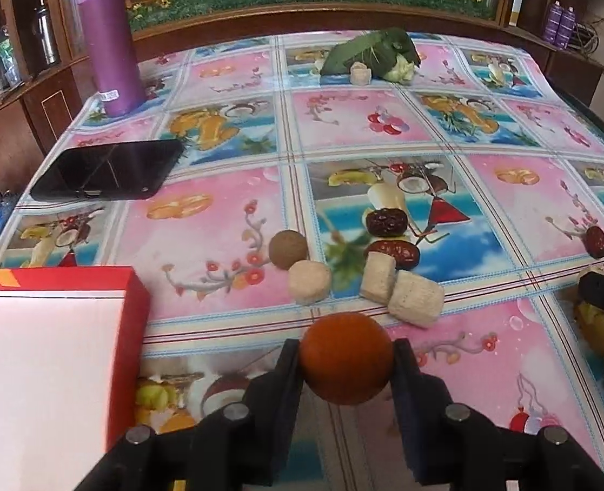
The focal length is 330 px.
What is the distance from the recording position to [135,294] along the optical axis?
16.6 centimetres

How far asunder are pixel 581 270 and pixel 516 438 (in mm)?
199

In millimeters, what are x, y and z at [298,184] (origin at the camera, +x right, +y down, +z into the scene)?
(-3, -46, 248)

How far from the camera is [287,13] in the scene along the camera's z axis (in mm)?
970

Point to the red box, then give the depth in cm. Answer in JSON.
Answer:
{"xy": [126, 323], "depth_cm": 15.0}

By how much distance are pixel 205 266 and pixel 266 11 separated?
1134 millimetres

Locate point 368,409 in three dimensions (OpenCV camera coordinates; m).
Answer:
(0.030, 0.077, 0.140)

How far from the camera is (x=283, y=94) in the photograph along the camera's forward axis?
36.4 centimetres

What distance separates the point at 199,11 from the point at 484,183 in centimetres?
122.8

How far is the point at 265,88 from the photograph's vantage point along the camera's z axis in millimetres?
381

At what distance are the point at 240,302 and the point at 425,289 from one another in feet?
0.33

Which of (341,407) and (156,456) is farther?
(341,407)

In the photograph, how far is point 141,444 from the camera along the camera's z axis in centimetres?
6.3

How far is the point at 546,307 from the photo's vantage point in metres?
0.17

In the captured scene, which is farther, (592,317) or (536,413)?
(592,317)

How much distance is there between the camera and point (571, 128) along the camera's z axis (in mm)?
336

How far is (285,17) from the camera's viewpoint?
0.98 meters

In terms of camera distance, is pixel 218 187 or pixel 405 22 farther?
pixel 405 22
